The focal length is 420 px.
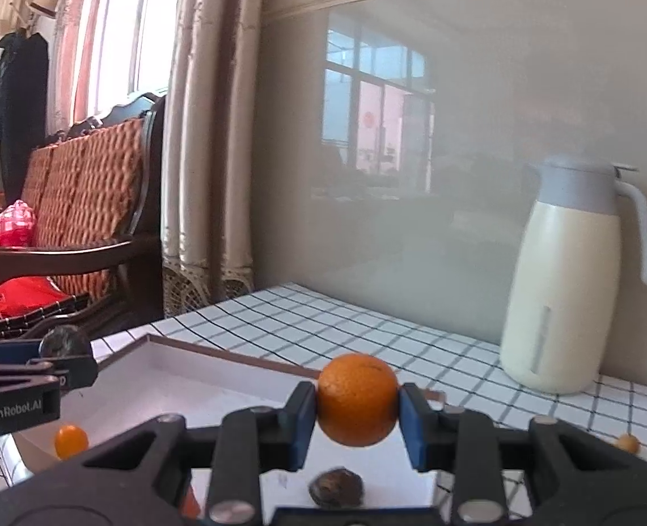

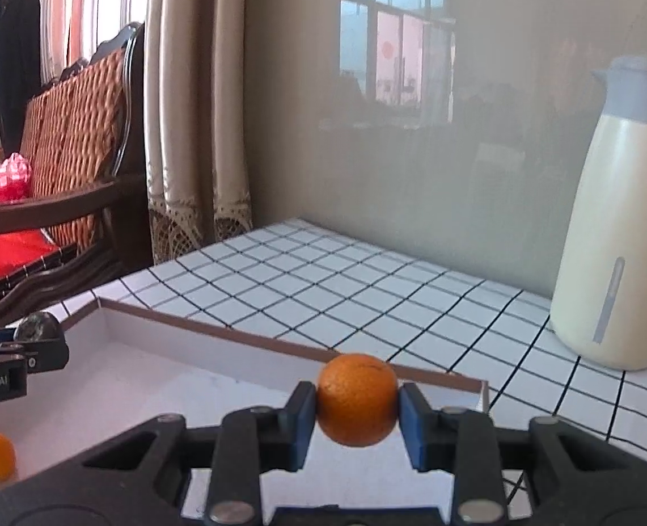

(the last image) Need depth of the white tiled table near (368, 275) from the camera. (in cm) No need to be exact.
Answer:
~50 cm
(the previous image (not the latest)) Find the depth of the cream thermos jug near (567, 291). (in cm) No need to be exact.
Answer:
~40 cm
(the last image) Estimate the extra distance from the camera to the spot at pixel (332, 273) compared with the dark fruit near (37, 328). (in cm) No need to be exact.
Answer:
~29 cm
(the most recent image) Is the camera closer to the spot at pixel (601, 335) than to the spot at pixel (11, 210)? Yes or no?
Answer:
Yes
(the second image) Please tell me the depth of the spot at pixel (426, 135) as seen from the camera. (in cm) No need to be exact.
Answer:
~51 cm
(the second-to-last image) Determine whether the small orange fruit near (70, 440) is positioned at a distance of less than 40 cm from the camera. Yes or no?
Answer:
Yes
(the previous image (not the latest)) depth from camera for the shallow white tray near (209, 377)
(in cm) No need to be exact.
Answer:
~44 cm
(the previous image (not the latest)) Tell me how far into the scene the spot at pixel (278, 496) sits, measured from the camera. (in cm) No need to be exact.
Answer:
~29 cm
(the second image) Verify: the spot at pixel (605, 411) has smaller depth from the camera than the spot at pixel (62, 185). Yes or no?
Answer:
Yes
